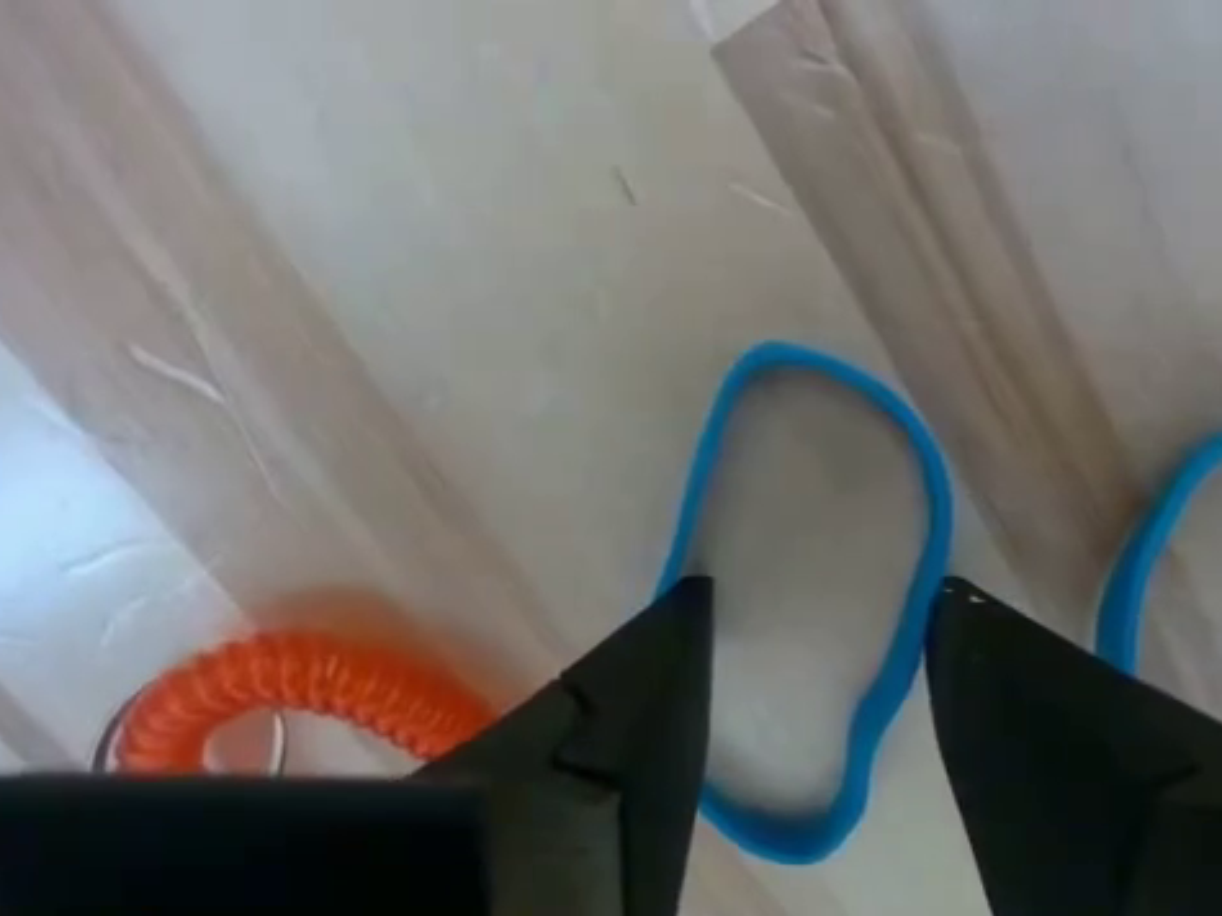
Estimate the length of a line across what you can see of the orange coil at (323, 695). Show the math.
Actual size ≈ 4.1 cm
Edge pixels: (129, 709), (468, 686)
Apparent size = √((468 - 129)² + (709 - 686)²) = 340 px
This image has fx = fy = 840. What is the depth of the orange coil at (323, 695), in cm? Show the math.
Distance from the camera = focal length × actual size / apparent size = 840 × 4.1 / 340 = 10.1 cm
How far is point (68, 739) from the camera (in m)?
0.106
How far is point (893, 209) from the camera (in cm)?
8.6
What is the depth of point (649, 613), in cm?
9.0
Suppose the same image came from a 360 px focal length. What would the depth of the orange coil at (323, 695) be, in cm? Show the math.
Distance from the camera = focal length × actual size / apparent size = 360 × 4.1 / 340 = 4.3 cm
